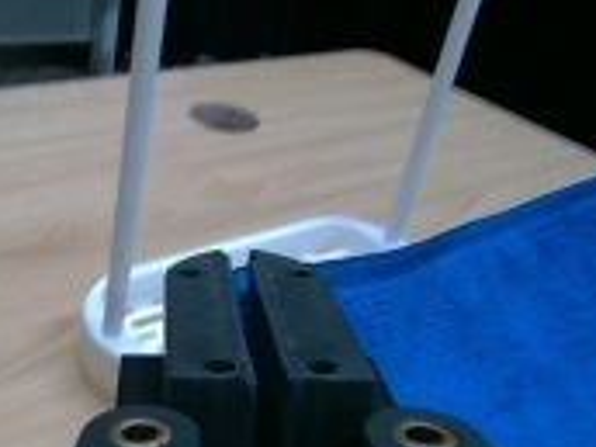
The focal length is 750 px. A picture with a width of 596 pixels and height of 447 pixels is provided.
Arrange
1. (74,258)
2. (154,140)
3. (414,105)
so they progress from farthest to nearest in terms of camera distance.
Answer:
(414,105) > (154,140) > (74,258)

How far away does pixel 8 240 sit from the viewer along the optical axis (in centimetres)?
34.2

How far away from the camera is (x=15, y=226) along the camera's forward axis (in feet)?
1.162

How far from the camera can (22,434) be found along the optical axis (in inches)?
9.68

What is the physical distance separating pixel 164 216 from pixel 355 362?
32.5 centimetres

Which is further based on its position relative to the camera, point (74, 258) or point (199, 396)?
point (74, 258)

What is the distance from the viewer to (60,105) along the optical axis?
1.600 ft

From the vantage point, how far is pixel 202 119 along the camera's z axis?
1.696 feet

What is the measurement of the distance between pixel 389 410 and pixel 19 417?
212 millimetres

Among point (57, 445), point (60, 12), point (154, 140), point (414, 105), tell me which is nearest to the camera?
point (57, 445)

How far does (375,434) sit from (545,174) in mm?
522

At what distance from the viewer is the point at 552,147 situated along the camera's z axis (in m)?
0.620

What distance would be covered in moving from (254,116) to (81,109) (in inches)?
4.91

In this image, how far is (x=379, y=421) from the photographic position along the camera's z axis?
7.3 centimetres

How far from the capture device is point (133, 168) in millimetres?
233

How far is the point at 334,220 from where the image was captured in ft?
1.247

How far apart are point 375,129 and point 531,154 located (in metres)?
0.119

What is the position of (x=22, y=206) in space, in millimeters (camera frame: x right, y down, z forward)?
(-141, -9, 370)

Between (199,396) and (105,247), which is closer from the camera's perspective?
(199,396)

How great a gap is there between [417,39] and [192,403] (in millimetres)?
1587

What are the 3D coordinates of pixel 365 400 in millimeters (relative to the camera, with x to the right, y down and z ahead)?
(6, 18, 76)

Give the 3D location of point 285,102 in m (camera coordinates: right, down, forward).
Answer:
(-0.012, -0.090, 0.580)

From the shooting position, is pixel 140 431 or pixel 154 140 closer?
pixel 140 431
